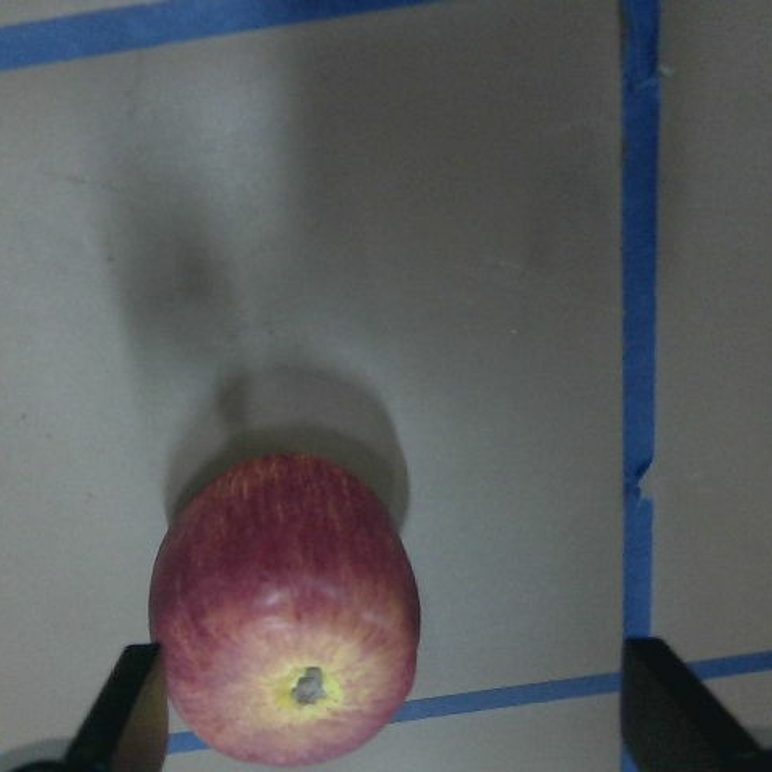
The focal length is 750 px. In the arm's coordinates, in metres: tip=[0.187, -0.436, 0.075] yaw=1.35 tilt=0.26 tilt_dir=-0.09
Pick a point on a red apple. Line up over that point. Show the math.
Red apple: at (285, 610)
Going straight down, the gripper lands at: (376, 576)
Gap right in the image: about -0.023 m
Gap up in the image: about -0.003 m
Image right, in the arm's axes = (cos(yaw), sin(yaw)) = (cos(1.35), sin(1.35)) = (0.219, 0.976)
Image up, in the arm's axes = (-sin(yaw), cos(yaw)) = (-0.976, 0.219)
Move = gap right * image right + gap up * image up = -0.023 * (0.219, 0.976) + (-0.003) * (-0.976, 0.219) = (-0.002, -0.023) m
Target = tip + move = (0.187, -0.436) + (-0.002, -0.023) = (0.185, -0.459) m
Length of the move = sqrt((-0.002)^2 + (-0.023)^2) = 0.023 m
Already lined up (within 0.02 m)? 0.023 >= 0.02, so no
